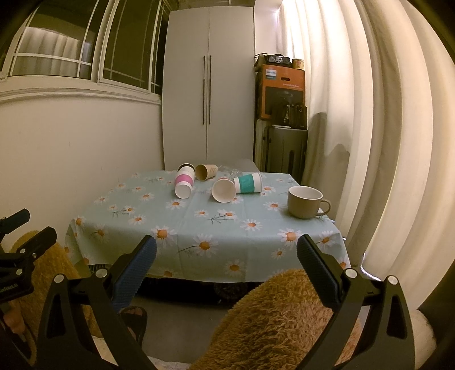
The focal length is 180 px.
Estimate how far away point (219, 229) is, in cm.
40.9
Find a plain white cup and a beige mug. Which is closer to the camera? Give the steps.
Plain white cup: at (224, 191), depth ~ 53.4 cm
Beige mug: at (306, 202), depth ~ 41.4 cm
Compare the depths: 41.4 < 53.4
Closer: beige mug
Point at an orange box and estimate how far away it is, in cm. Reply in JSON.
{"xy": [282, 91], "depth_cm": 134.3}
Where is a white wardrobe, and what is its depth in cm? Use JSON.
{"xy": [208, 85], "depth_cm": 160.3}
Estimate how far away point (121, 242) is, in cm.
39.3
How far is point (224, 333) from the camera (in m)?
0.139
